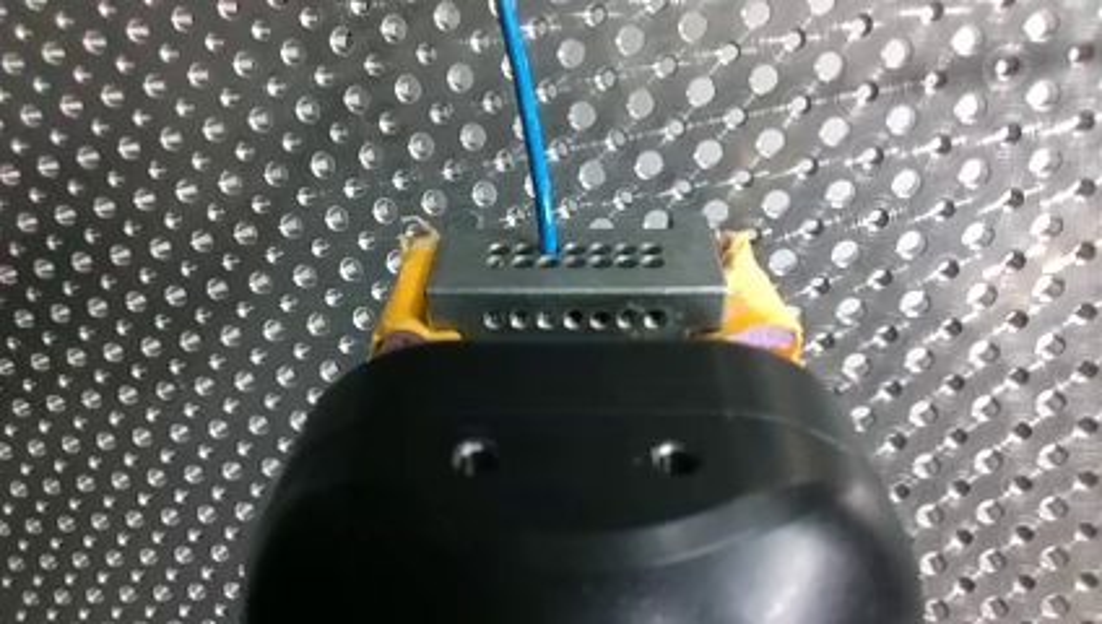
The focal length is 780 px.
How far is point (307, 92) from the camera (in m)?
0.285
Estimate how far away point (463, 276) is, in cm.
11.5
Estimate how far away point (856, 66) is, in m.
0.245
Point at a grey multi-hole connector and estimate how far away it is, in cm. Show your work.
Location: (630, 282)
Edge pixels: (426, 291), (722, 276)
Size in the image = sqrt((722 - 426)^2 + (291 - 276)^2) = 296 px
Actual size ≈ 4.3 cm
Depth = focal length * actual size / size in the image = 780 * 4.3 / 296 = 11.3 cm
